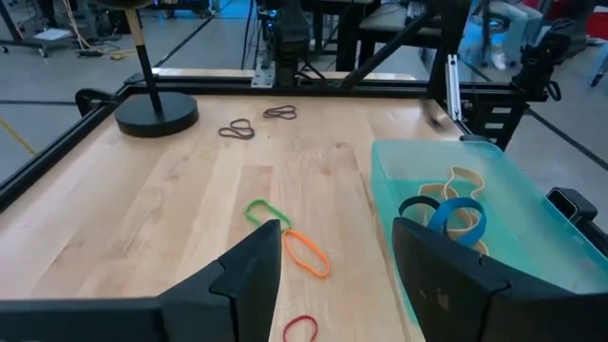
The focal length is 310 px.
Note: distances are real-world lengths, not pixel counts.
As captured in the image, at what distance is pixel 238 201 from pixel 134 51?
150.99 inches

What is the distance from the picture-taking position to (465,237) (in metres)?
0.35

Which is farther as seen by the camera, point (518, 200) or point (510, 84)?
point (510, 84)

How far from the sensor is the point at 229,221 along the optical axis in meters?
0.39

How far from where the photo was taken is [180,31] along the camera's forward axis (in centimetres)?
417.2

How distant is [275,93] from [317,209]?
38.3cm

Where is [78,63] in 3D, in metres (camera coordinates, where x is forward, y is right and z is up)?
(3.137, -2.350, 1.144)

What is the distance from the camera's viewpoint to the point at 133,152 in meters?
0.51

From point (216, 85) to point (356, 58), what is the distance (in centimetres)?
66.9

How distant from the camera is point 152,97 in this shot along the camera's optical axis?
0.57m

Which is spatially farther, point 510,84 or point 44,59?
point 44,59

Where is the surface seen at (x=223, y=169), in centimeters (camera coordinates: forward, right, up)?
(48.1, -12.9, 0.7)

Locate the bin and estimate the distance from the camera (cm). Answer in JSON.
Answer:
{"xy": [494, 204], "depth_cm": 42.5}

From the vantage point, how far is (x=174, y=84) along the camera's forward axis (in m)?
0.71

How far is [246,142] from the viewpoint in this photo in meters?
0.55

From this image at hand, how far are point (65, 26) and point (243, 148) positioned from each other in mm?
4433

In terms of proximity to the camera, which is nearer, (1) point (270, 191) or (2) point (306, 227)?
(2) point (306, 227)

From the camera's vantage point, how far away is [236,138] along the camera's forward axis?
55.6 cm
